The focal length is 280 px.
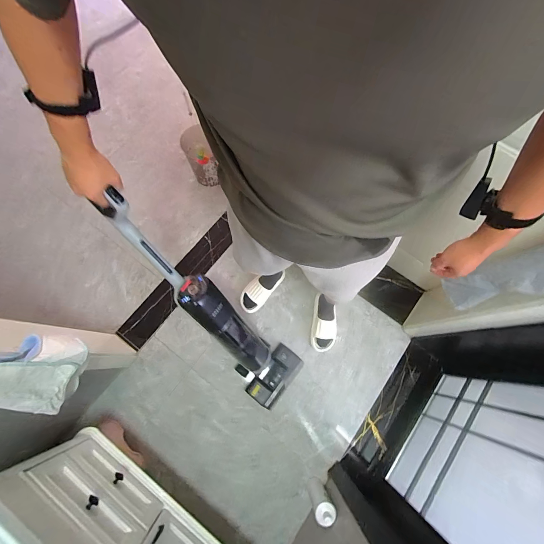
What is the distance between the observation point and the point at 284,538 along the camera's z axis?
3.952 feet

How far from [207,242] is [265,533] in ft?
4.547

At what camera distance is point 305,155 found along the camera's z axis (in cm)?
27.1

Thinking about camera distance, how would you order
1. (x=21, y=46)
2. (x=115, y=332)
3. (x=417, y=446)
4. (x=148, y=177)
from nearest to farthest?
1. (x=21, y=46)
2. (x=417, y=446)
3. (x=115, y=332)
4. (x=148, y=177)

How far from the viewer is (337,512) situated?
1.053 meters

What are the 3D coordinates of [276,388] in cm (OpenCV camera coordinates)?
(2.4, 55.0, 133.8)

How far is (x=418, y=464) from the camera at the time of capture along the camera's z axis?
43.39 inches

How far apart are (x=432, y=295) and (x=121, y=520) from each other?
155.1 centimetres

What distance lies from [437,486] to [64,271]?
197.8cm

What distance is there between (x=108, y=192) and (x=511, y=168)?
2.445ft

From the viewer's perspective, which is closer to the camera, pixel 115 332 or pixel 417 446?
pixel 417 446

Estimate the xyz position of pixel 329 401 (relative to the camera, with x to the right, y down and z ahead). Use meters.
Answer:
(0.279, 0.630, 1.379)

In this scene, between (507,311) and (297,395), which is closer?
(507,311)

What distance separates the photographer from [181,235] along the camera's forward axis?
1621 millimetres

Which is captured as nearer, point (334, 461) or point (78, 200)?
point (334, 461)

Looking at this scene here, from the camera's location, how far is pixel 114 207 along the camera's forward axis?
620 mm

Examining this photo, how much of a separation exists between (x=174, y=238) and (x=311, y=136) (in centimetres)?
147.7

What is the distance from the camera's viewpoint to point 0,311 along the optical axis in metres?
1.408

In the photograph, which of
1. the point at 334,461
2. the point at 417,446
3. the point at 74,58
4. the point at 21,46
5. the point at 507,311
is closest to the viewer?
the point at 21,46

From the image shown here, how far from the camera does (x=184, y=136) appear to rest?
4.926 ft

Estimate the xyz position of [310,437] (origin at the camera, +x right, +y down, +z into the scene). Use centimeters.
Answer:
(18.2, 78.8, 134.2)

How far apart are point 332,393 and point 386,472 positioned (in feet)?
1.236

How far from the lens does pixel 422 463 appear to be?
1088 mm
